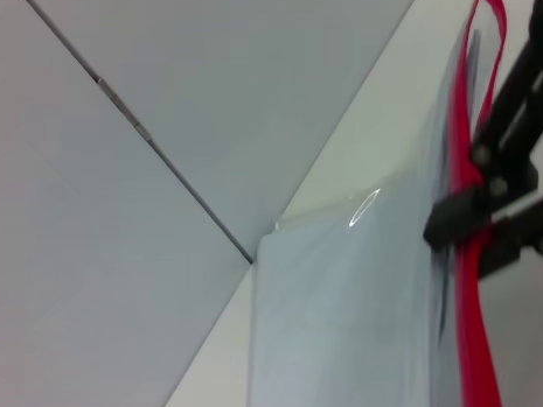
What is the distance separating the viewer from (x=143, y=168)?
0.376 metres

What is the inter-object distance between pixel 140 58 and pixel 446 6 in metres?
0.270

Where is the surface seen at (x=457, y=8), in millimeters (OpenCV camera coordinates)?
(134, -142, 526)

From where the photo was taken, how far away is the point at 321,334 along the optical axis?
0.385m

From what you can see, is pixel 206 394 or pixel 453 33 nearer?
pixel 206 394

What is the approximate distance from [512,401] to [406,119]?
0.696ft

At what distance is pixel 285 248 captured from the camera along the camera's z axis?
444 millimetres

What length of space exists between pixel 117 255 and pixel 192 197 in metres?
0.058

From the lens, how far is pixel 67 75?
334 millimetres

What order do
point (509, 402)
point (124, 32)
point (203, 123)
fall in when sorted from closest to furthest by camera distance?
point (509, 402)
point (124, 32)
point (203, 123)

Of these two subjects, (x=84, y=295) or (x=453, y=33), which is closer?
(x=84, y=295)

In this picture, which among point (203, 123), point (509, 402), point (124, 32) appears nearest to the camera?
point (509, 402)

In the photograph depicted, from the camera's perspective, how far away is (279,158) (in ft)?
1.505

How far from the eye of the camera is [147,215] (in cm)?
38.3

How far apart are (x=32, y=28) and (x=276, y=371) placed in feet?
0.697

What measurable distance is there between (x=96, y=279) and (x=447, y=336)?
0.176 m

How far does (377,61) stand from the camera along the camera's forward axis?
0.532 meters

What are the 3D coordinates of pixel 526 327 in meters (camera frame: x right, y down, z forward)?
(0.115, 0.056, 0.330)

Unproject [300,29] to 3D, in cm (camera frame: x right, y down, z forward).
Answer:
(1.9, -11.2, 45.7)

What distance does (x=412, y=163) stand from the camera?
439mm

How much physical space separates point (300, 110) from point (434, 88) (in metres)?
0.091

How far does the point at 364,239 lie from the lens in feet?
1.364

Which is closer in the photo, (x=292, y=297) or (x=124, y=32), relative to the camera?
(x=124, y=32)
